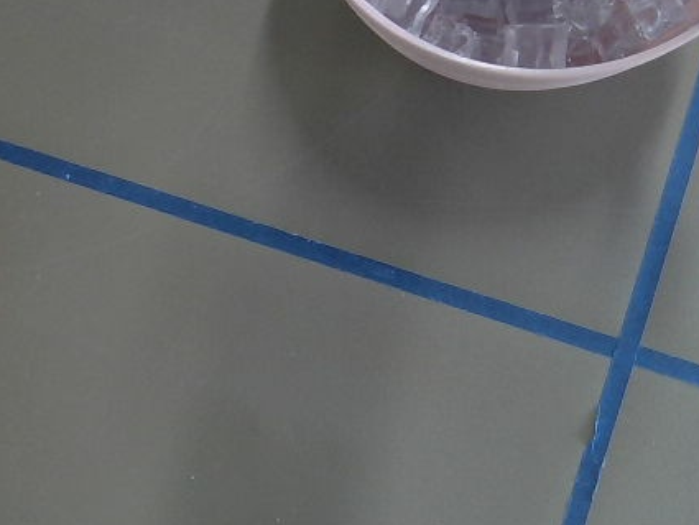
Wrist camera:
Input: Which is nearest the camera out of the spot at pixel (568, 23) and the spot at pixel (344, 134)? Tell me briefly.
Output: That would be the spot at pixel (568, 23).
Input: Calculate the distance from the spot at pixel (352, 249) to the spot at pixel (344, 134). (in inches) Round it. Tell me briefly.
Output: The distance is about 2 inches.
Input: Guess how far the spot at pixel (352, 249) is from the lens. (in inches) Round it. Tell me briefly.
Output: Around 15 inches.
Input: How far from the camera would you say the spot at pixel (291, 343) is? (in inches) Round it. Tell me briefly.
Output: 15 inches, roughly.
Input: Calculate the distance from the spot at pixel (291, 343) to the spot at pixel (334, 489). (in inches) Round it. Tell me briefly.
Output: ~3 inches
Input: How far away from the viewer does the spot at pixel (92, 260) sit? (in inches) Round it. Tell me briefly.
Output: The depth is 15 inches.
